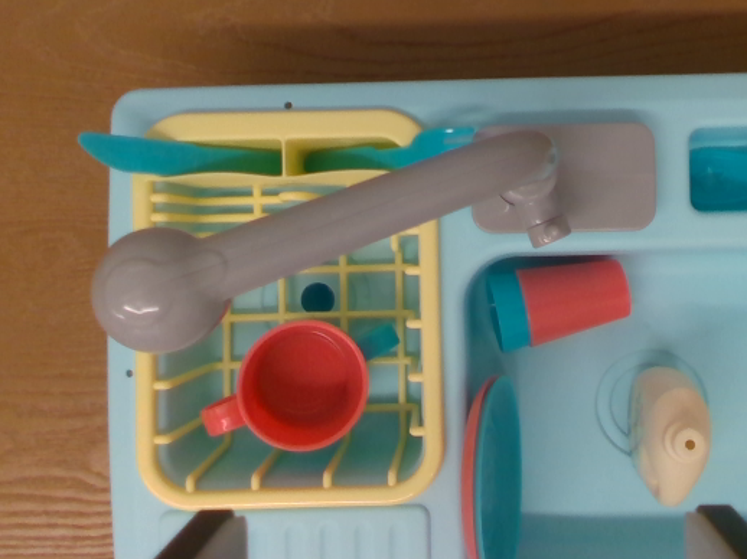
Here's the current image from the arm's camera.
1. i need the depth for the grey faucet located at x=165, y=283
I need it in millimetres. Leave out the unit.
219
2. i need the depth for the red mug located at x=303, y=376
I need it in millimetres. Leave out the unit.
437
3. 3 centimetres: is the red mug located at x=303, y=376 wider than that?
Yes.
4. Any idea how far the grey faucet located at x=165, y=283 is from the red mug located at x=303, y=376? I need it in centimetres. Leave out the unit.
22.6
